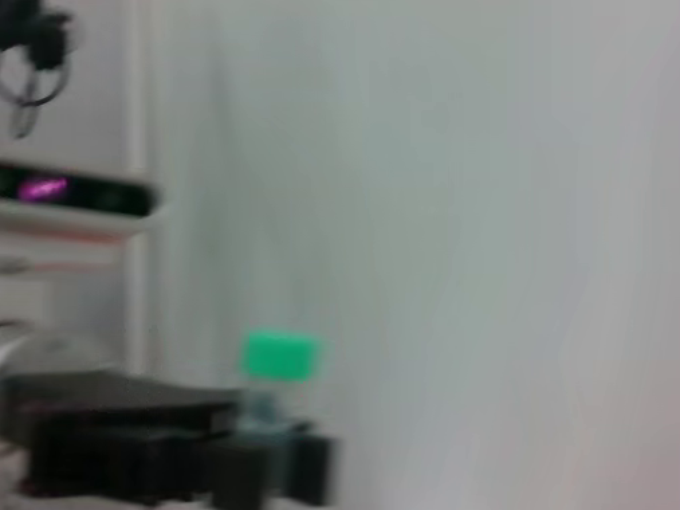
From the camera's viewpoint, is point (613, 2) closer in than point (175, 274)? Yes.
am i right that point (169, 286) is further from camera than point (500, 236) Yes.
How much farther than point (563, 75) is point (322, 104) from the camera in mm? About 345 millimetres.
I want to know how far point (110, 99) is from the camera. Give it in mm. 1717 millimetres or so.
Tell me the distance between point (110, 99) and point (322, 104). Give it in mm. I get 901 millimetres.
